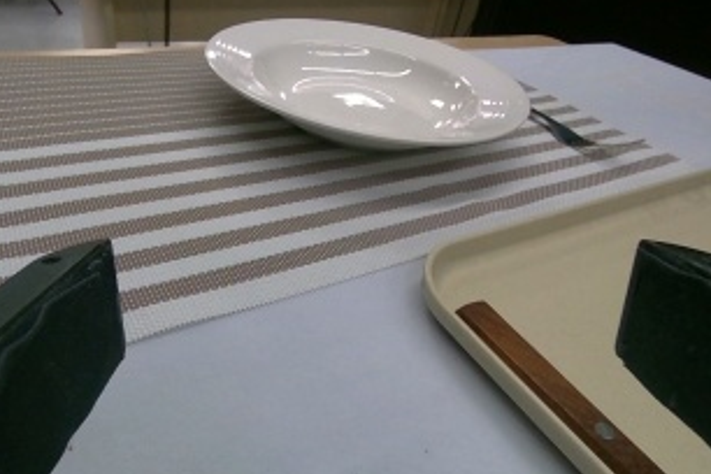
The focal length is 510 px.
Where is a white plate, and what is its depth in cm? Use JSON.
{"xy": [375, 87], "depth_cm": 38.6}
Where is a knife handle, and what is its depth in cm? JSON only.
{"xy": [628, 463], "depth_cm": 15.0}
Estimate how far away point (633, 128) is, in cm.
41.9
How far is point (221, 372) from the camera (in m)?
0.171
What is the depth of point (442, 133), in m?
0.292
